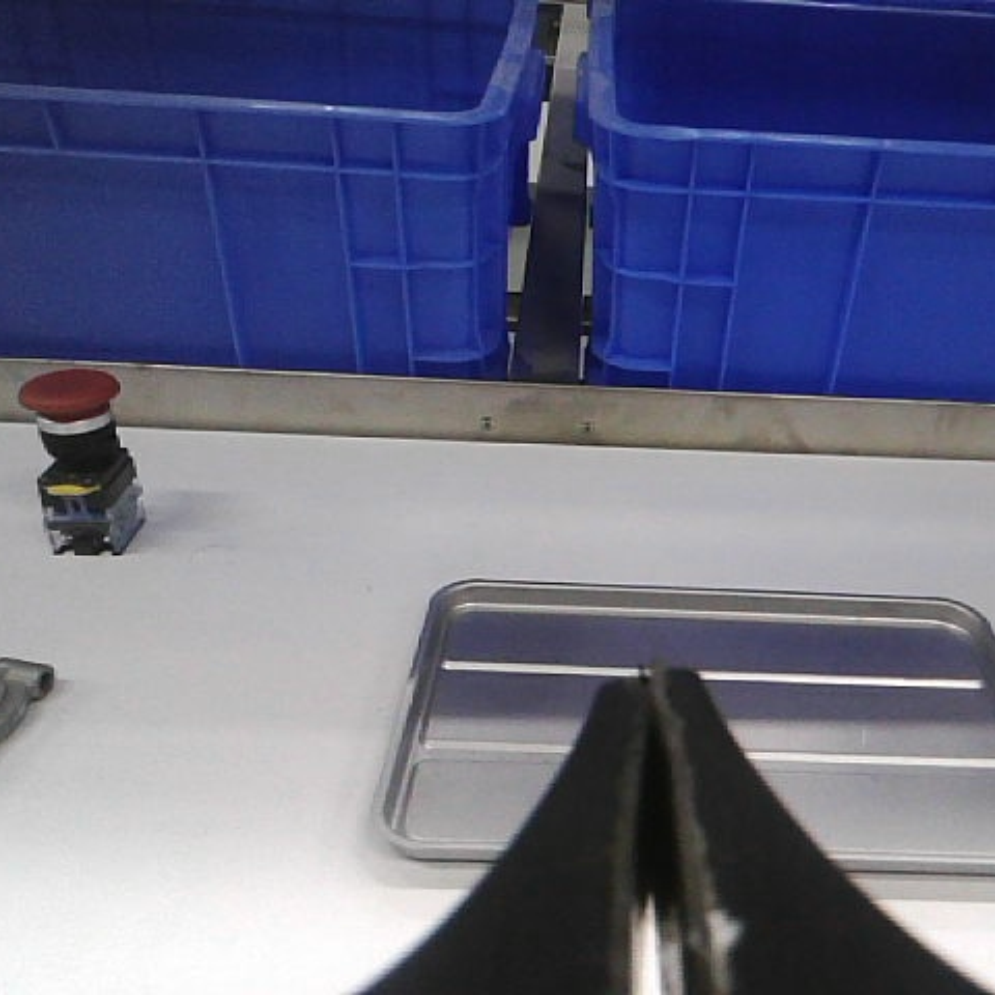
In the left-right direction, the grey metal tray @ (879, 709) is displaced from the claw by 9.1 cm right.
The grey metal tray lies ahead of the gripper tips, along the gripper axis, by 24.2 cm.
